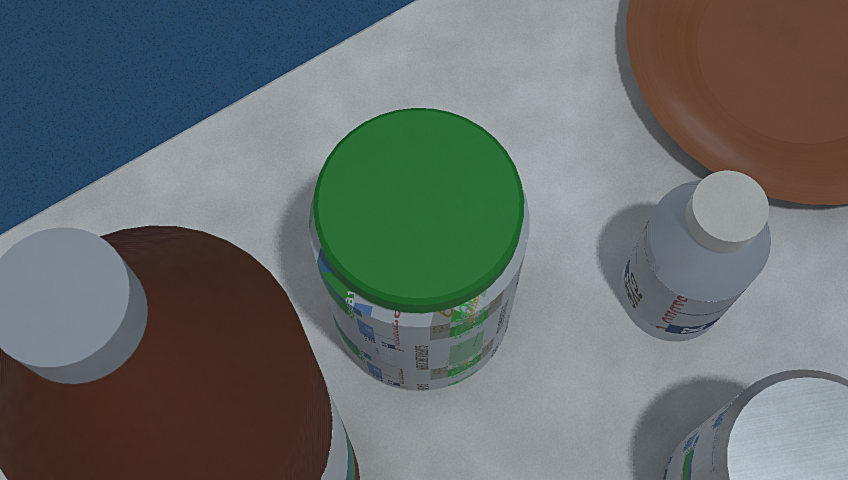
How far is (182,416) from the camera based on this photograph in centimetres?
27.0

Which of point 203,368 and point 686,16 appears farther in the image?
point 686,16

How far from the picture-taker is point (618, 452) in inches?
20.98

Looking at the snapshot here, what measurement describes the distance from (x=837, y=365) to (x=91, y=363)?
41.0cm

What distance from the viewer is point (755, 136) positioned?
1.900ft

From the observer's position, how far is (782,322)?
0.553 meters

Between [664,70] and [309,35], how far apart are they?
2.997 feet

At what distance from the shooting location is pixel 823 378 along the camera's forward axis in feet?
1.418

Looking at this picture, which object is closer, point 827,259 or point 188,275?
point 188,275

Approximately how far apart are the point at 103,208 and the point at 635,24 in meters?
0.286

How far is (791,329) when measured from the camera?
1.810 feet

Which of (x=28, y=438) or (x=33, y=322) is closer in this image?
(x=33, y=322)

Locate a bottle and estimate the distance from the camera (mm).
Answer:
(157, 364), 259 mm

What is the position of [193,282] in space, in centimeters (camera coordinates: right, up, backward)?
(-5.6, -1.0, -28.0)

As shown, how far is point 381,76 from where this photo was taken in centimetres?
59.8

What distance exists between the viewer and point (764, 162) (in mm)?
567

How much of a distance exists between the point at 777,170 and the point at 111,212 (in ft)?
1.090

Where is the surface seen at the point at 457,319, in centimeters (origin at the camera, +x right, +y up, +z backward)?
(1.3, -3.0, -42.9)
